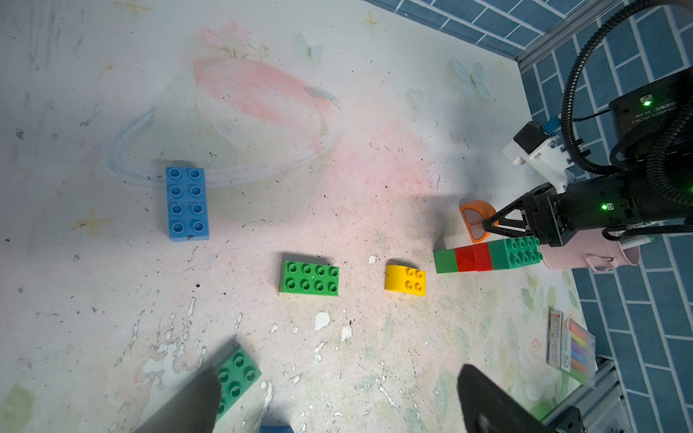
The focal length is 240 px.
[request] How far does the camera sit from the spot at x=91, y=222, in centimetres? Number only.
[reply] 20.9
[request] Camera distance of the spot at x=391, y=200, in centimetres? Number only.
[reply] 35.8
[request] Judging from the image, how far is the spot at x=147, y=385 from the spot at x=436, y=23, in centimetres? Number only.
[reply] 71.0
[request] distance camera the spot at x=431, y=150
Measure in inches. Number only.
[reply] 16.4
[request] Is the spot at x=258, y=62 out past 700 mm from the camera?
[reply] no
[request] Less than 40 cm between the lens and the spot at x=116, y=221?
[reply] yes
